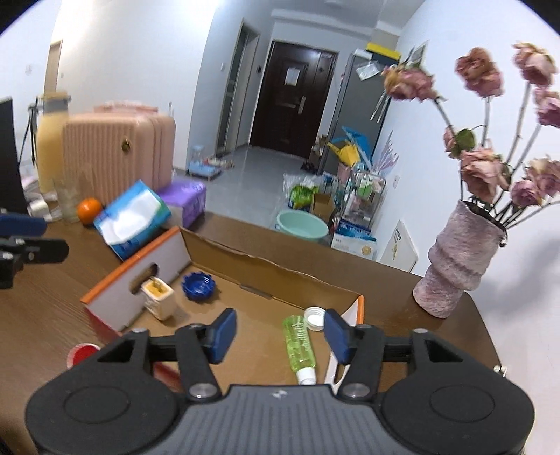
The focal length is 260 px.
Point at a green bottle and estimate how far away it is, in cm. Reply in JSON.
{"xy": [299, 341], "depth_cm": 34.2}
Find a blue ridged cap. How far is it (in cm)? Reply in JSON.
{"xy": [197, 286], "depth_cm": 39.4}
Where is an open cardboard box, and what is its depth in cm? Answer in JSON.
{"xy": [244, 258], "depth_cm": 41.6}
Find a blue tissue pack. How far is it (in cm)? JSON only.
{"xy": [133, 219], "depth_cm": 41.2}
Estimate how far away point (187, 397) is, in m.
0.053
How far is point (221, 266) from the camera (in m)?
0.439
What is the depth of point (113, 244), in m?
0.372
